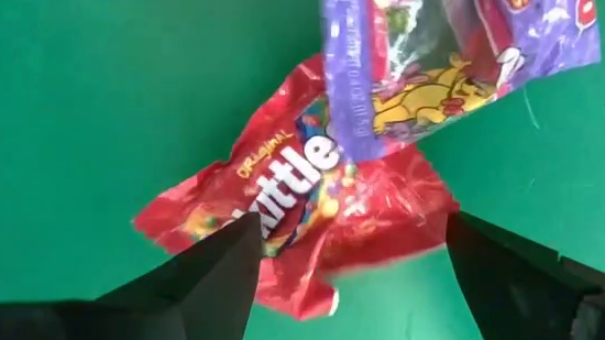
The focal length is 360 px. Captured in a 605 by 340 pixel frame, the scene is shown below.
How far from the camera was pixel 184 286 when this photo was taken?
2.53 inches

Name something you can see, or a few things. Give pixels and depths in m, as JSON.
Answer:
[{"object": "purple candy bag", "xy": [451, 43], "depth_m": 0.093}]

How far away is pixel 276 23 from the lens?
0.354 feet

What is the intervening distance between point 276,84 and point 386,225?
57 mm

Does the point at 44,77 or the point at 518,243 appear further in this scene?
the point at 44,77

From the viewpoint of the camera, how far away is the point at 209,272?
6.9cm

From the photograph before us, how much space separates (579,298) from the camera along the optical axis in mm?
56

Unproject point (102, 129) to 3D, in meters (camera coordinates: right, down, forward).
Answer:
(-0.065, -0.013, 0.122)

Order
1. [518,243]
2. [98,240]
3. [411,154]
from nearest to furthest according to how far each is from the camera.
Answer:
[518,243], [411,154], [98,240]

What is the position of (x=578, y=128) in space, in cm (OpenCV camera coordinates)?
(9.0, -1.4, 11.1)

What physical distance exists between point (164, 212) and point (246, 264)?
0.037 metres

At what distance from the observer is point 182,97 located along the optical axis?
11.7cm

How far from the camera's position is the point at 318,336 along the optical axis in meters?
0.144

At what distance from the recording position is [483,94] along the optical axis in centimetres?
9.2

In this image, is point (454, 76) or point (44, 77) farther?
point (44, 77)

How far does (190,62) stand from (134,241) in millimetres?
68

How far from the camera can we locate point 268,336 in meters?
0.145
